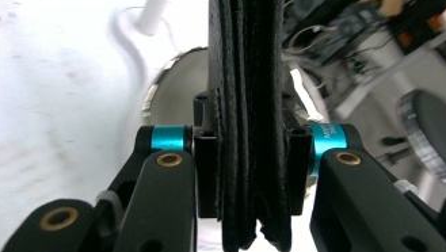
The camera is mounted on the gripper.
In camera coordinates, the bowl near (x=160, y=91) has a depth of 197 millimeters.
In camera coordinates, the wallet near (x=245, y=50) has a depth of 81 millimeters.
In camera coordinates, the spot at pixel (x=275, y=99) has a depth of 82 millimeters.
In camera coordinates, the spot at pixel (x=188, y=10) has a depth of 364 millimeters.
In camera coordinates, the spot at pixel (x=271, y=143) has a depth of 84 millimeters.
In camera coordinates, the spot at pixel (x=2, y=43) has a depth of 234 millimeters.
Comparing the spot at pixel (x=253, y=213) and the spot at pixel (x=263, y=251), the more distant object is the spot at pixel (x=263, y=251).
